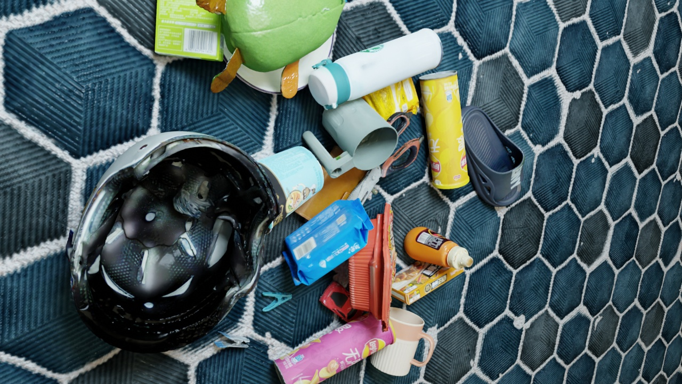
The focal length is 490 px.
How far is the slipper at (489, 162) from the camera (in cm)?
101.6
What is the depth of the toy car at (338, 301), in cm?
89.1
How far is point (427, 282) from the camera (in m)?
0.948
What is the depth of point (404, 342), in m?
0.900
